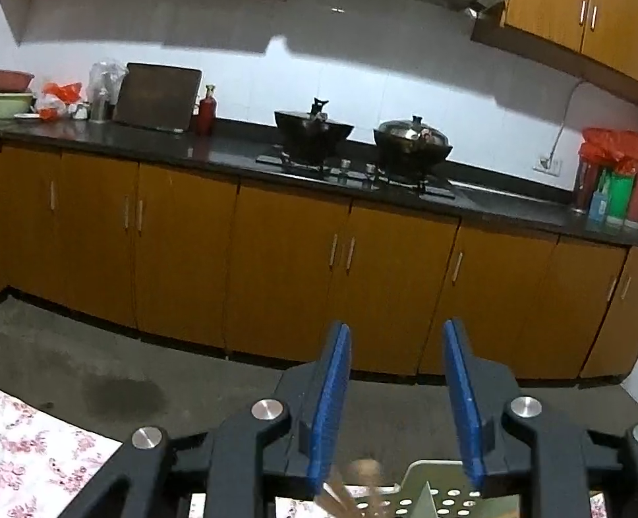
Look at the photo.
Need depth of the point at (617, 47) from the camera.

The depth of the point at (617, 47) is 1.2 metres.

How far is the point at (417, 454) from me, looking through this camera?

Along the camera's viewing axis, the point at (417, 454) is 1.2 metres out.

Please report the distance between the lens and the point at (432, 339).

The picture puts the point at (432, 339) at a depth of 1.5 metres.

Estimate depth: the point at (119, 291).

The point at (119, 291) sits 1.5 metres from the camera.

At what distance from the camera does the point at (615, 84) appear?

The picture puts the point at (615, 84) at a depth of 1.5 metres.

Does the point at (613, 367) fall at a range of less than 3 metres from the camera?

Yes.

